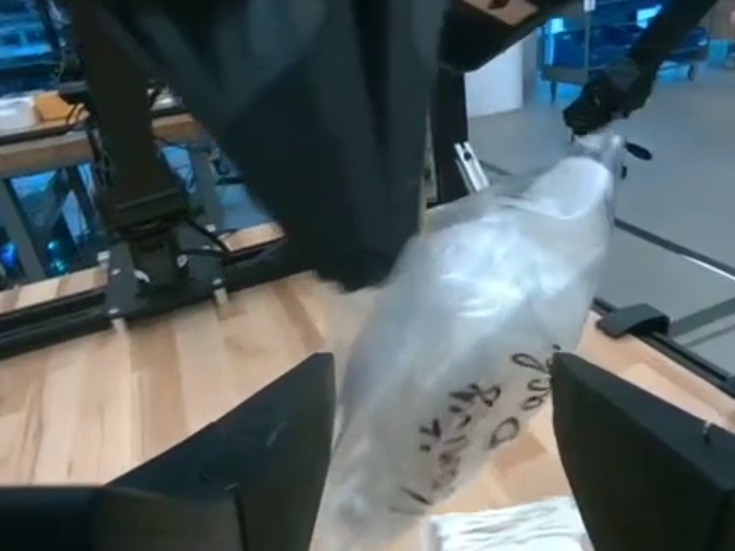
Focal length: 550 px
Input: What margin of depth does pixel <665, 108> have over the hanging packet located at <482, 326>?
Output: 399 centimeters
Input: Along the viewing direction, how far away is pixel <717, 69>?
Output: 496 centimeters
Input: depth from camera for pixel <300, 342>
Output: 52 centimeters
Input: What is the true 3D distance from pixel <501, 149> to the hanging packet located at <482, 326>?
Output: 354 centimeters
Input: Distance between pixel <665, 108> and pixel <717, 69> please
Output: 150 centimeters
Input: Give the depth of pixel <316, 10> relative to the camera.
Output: 8 centimeters
